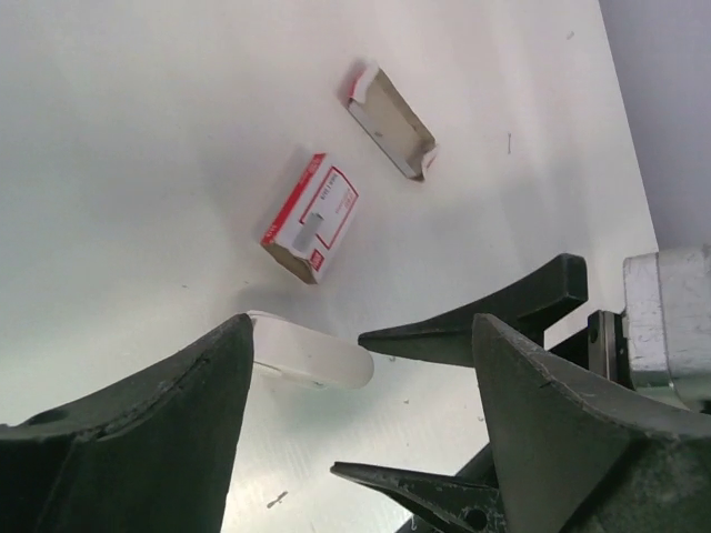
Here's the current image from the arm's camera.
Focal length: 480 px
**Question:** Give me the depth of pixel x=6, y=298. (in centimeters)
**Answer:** 18.9

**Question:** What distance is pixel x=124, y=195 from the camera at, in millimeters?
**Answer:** 221

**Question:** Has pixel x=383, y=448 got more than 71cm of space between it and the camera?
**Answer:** no

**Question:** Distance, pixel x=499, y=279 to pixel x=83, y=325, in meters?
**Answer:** 0.302

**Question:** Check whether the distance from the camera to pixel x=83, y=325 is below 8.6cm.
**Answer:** no

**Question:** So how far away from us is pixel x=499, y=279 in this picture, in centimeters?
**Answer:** 39.5

